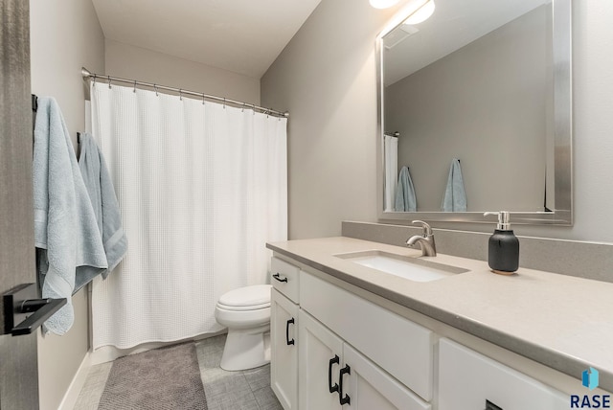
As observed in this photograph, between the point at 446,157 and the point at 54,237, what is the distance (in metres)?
1.62

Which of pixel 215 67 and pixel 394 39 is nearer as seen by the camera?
pixel 394 39

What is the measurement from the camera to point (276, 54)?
242 cm

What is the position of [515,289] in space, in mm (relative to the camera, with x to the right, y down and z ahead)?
(497, 201, 592)

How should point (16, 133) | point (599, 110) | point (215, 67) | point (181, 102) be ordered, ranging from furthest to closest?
point (215, 67) → point (181, 102) → point (599, 110) → point (16, 133)

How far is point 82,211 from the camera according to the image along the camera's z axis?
46.8 inches

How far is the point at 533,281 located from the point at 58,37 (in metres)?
2.17

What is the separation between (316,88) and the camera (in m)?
1.88

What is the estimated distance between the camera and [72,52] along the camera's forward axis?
4.63 ft

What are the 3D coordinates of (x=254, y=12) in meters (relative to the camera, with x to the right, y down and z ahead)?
(-0.39, -1.45, 1.88)

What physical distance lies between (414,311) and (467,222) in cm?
61

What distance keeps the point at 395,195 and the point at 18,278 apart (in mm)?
1325

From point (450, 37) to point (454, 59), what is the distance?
109 millimetres

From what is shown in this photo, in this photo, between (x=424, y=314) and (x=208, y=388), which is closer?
(x=424, y=314)

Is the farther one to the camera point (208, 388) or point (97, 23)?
point (97, 23)

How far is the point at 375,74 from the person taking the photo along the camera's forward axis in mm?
1369

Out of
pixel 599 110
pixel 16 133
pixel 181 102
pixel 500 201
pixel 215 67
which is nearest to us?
pixel 16 133

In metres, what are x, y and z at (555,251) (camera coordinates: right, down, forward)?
(0.73, 0.14, 0.73)

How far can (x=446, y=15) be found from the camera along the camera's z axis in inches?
42.5

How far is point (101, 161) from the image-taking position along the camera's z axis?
1.52m

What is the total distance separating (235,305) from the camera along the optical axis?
5.22 ft

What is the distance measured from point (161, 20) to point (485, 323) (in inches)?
106

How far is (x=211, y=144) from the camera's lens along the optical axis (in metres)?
1.98
